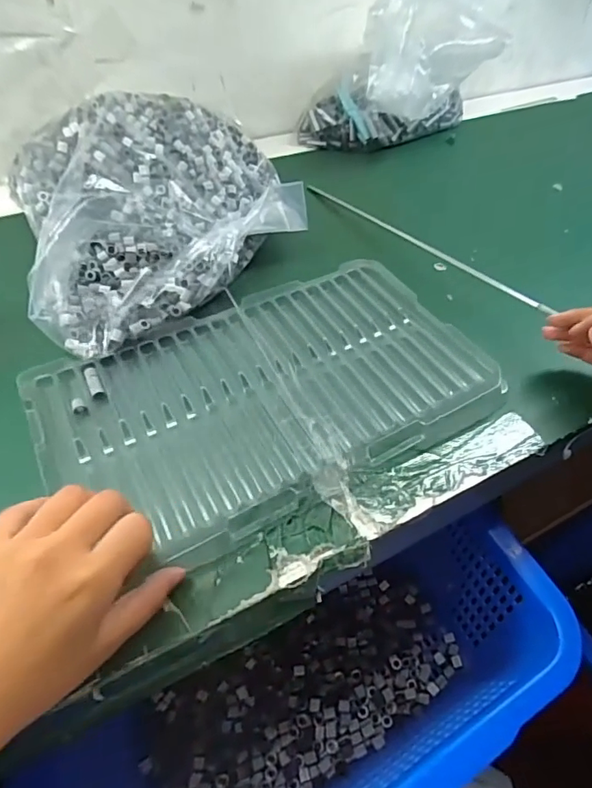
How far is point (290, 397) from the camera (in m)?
0.374
